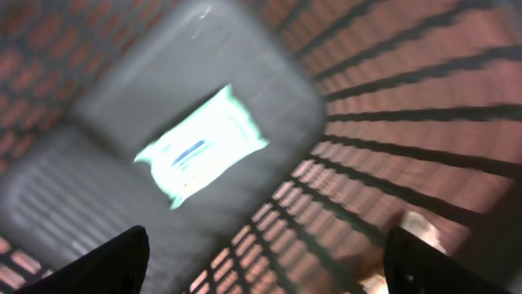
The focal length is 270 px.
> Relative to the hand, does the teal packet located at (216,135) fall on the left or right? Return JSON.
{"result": "left"}
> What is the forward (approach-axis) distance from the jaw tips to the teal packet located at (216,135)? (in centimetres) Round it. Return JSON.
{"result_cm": 23}
